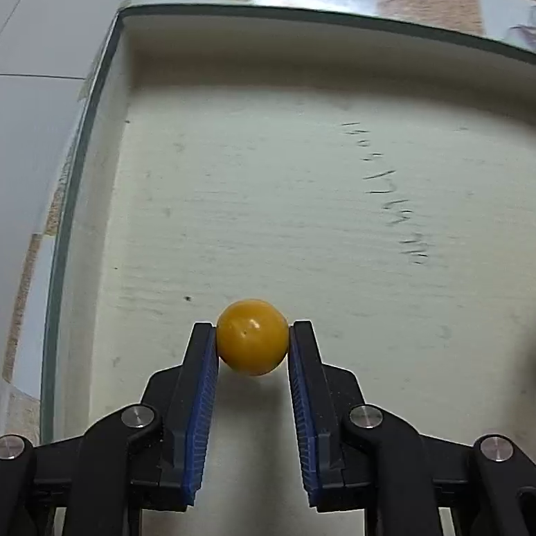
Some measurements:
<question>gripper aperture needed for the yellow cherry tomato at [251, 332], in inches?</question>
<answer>0.8in</answer>
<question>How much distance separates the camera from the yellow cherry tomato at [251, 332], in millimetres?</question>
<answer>112mm</answer>
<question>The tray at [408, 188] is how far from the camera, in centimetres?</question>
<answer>16.3cm</answer>
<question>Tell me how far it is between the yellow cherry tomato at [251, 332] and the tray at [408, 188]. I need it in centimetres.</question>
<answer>9.2cm</answer>
